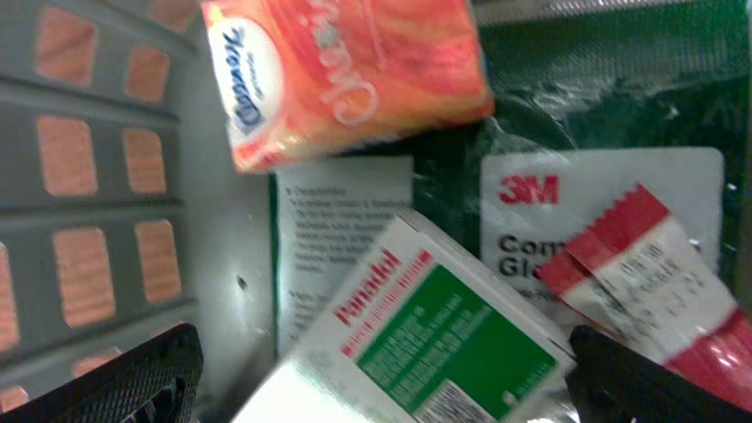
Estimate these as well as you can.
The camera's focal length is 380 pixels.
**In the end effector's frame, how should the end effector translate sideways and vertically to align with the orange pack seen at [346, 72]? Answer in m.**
The gripper should go 0.008 m to the left and 0.061 m up.

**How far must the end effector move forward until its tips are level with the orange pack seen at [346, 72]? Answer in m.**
0.035 m more.

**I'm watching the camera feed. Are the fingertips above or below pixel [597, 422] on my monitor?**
The fingertips appear above pixel [597, 422] in the image.

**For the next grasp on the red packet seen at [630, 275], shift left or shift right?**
Right, that's it.

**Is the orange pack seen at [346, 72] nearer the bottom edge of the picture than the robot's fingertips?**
No.

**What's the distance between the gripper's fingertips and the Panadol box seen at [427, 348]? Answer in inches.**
Roughly 0.5 in.

